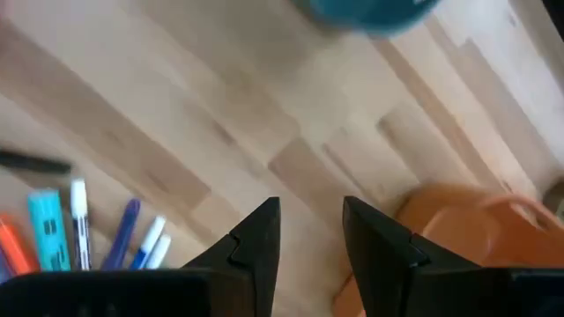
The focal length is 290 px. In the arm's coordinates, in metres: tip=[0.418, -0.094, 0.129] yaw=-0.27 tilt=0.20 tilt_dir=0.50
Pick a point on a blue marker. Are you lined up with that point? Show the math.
Blue marker: pixel (142, 255)
Spot straight below the gripper: (276, 146)
Error right in the picture: about -0.114 m
Error up in the picture: about -0.087 m
Picture right, in the arm's axes = (cos(yaw), sin(yaw)) = (cos(-0.27), sin(-0.27)) = (0.964, -0.267)
Picture up, in the arm's axes = (-sin(yaw), cos(yaw)) = (0.267, 0.964)
Move = error right * picture right + error up * picture up = -0.114 * (0.964, -0.267) + (-0.087) * (0.267, 0.964) = (-0.133, -0.053) m
Target = tip + move = (0.418, -0.094) + (-0.133, -0.053) = (0.285, -0.147) m
Distance to move = sqrt((-0.133)^2 + (-0.053)^2) = 0.143 m
Lined up (within 0.02 m)? 0.143 >= 0.02, so no
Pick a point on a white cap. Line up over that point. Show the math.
White cap: pixel (79, 205)
Spot straight below the gripper: (276, 146)
Error right in the picture: about -0.152 m
Error up in the picture: about -0.038 m
Picture right, in the arm's axes = (cos(yaw), sin(yaw)) = (cos(-0.27), sin(-0.27)) = (0.964, -0.267)
Picture up, in the arm's axes = (-sin(yaw), cos(yaw)) = (0.267, 0.964)
Move = error right * picture right + error up * picture up = -0.152 * (0.964, -0.267) + (-0.038) * (0.267, 0.964) = (-0.157, 0.004) m
Target = tip + move = (0.418, -0.094) + (-0.157, 0.004) = (0.261, -0.090) m
Distance to move = sqrt((-0.157)^2 + 0.004^2) = 0.157 m
Lined up to begin with (within 0.02 m)? 0.157 >= 0.02, so no
